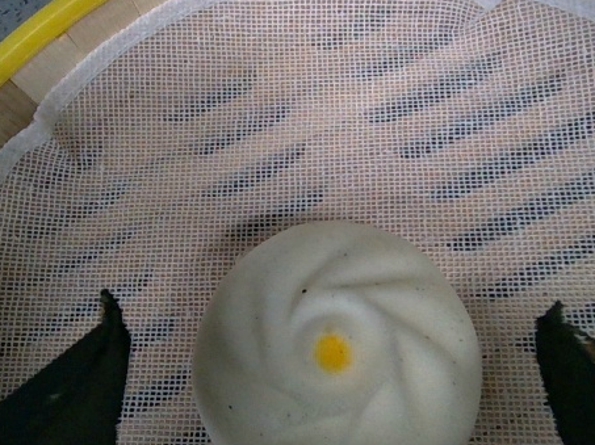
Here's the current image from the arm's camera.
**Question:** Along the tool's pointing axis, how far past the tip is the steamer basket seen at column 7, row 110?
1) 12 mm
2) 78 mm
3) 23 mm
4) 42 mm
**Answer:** 4)

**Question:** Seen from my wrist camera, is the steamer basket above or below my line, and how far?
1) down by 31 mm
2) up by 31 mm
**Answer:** 2)

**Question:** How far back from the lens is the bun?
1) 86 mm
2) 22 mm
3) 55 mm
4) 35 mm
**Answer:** 1)

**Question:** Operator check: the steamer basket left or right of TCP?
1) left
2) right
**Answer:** 1)

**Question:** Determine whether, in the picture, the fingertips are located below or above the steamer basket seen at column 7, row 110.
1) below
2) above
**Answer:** 1)

